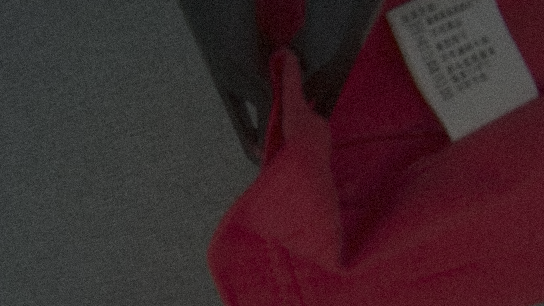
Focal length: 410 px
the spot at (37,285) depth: 8.2 inches
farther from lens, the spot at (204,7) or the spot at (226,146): The spot at (226,146)
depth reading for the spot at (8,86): 7.6 inches
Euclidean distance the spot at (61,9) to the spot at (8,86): 1.8 inches
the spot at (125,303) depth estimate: 7.8 inches
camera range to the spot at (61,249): 7.8 inches
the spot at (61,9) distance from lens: 7.0 inches
